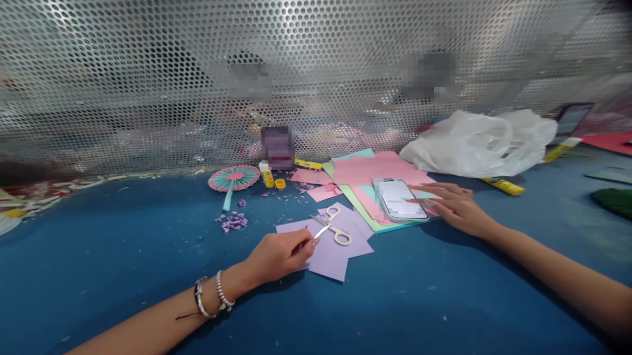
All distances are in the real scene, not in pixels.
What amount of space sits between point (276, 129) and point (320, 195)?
285 mm

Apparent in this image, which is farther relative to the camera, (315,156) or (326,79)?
(326,79)

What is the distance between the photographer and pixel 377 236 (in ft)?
1.012

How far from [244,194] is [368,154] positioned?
1.354ft

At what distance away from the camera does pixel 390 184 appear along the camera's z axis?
16.37 inches

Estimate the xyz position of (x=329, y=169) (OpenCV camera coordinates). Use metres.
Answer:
(0.039, -0.032, 0.498)

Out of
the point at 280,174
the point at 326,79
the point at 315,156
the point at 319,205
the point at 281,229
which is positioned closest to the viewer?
the point at 281,229

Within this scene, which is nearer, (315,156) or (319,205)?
(319,205)

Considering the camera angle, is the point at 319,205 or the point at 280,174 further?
the point at 280,174

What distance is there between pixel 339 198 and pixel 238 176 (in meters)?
0.293

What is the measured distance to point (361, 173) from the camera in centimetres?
47.5

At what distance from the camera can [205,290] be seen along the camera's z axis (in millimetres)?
188

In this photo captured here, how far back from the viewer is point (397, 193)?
38.6cm

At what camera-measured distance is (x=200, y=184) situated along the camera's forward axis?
44.4 centimetres

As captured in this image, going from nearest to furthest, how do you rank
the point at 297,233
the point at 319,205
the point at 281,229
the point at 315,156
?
the point at 297,233 → the point at 281,229 → the point at 319,205 → the point at 315,156

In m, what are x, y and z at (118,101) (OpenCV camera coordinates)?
(-0.689, -0.353, 0.519)

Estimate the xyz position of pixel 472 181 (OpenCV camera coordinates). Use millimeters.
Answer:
(397, 13, 458)

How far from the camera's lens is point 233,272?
21.1cm

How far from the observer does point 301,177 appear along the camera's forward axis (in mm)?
469

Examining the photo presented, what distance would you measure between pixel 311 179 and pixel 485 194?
16.37 inches

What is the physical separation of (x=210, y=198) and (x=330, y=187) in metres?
0.307

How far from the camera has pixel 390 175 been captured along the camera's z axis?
468 millimetres

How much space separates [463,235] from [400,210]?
0.109m
